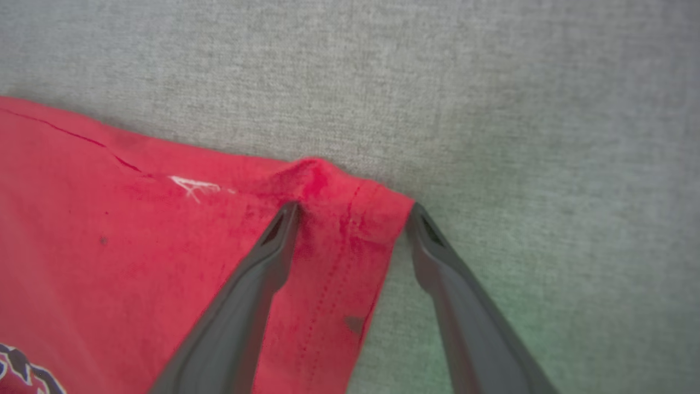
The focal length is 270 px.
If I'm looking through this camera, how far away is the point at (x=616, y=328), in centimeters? 8.5cm.
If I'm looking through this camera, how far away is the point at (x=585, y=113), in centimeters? 8.2cm.
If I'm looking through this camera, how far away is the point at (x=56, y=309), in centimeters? 12.5cm.
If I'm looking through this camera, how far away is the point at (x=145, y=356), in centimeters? 11.7cm.
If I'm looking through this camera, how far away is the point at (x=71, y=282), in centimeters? 12.2cm.
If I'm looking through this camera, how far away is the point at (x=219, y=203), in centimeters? 10.6cm.
